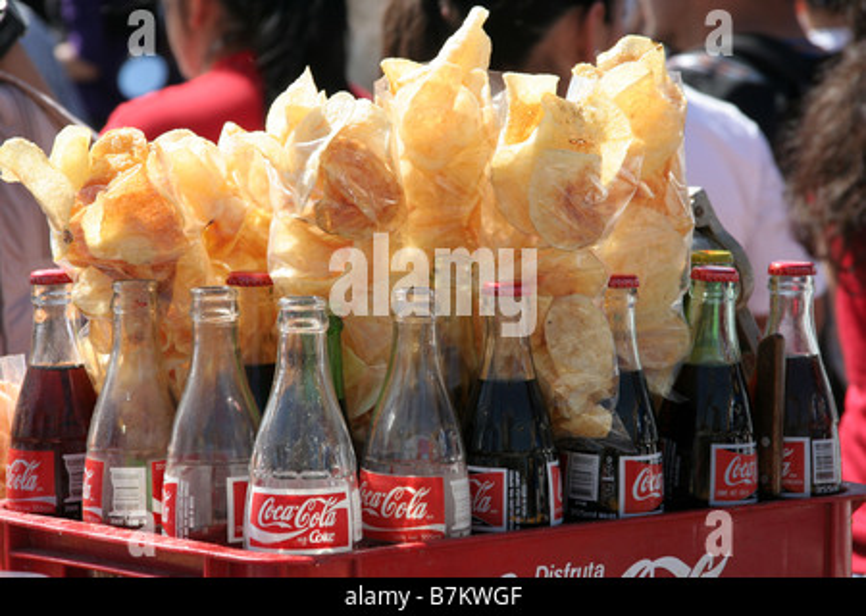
The distance between the lens and the red bottle cap at <507, 289> is 1014mm.
Ranking the bottle neck at <713, 324> and the bottle label at <301, 520> by depth, the farther comes out as the bottle neck.
The breadth of the fried potato chip at <568, 199> is about 60mm.
From the lens, the glass coca-cola bottle at <210, 430> is about 1012mm away.
The span of the bottle neck at <713, 324> from edge to edge is 30mm.
